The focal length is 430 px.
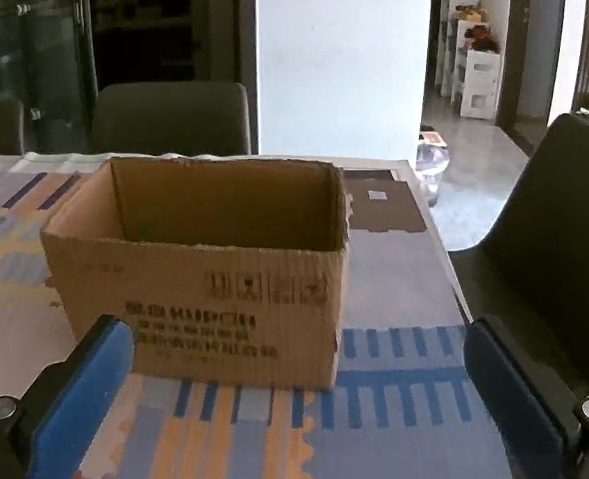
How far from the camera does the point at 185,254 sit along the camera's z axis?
0.277m

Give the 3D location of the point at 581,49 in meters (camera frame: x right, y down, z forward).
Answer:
(1.640, -1.031, 1.850)

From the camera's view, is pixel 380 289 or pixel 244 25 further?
pixel 244 25

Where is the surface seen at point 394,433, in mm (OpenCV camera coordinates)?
(80, 160, 320)

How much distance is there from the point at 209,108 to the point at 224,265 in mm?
675

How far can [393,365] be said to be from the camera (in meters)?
0.382

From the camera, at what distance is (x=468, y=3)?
11.091 feet

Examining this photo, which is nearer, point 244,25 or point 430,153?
point 244,25

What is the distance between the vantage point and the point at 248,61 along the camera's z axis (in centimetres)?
140.1

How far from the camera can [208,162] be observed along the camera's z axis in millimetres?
398

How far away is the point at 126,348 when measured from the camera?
106 millimetres

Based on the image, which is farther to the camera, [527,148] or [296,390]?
[527,148]

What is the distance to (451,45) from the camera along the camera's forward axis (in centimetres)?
353.7

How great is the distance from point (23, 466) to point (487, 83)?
381.7 centimetres

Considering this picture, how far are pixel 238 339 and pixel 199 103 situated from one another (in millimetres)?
681

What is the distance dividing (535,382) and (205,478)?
0.282 metres

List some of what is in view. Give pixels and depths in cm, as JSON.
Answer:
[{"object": "box", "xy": [208, 271], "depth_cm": 28.3}]

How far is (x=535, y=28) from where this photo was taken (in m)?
2.757
